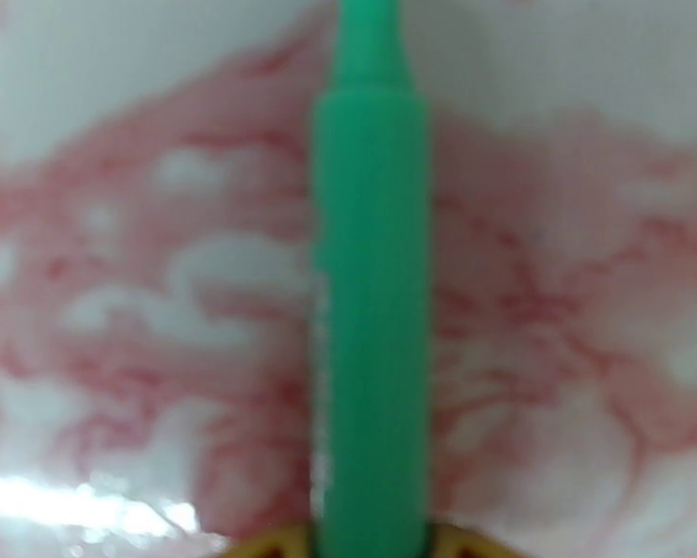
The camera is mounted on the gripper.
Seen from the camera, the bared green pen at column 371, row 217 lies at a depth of 7 cm.
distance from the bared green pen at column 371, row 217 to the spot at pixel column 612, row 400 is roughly 6 cm
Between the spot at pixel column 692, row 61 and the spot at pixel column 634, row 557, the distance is 10 cm.
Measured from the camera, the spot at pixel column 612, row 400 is 10 cm away.
